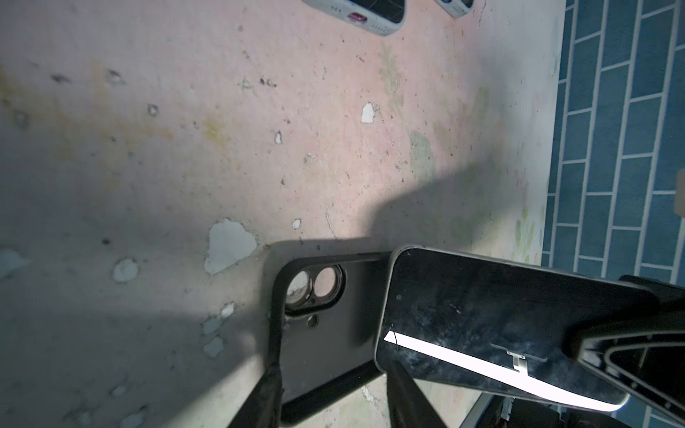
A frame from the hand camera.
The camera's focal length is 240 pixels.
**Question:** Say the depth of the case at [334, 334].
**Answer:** ~130 mm

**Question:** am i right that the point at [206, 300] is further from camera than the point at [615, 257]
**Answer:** nope

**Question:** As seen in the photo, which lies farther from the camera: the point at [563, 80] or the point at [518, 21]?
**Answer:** the point at [563, 80]

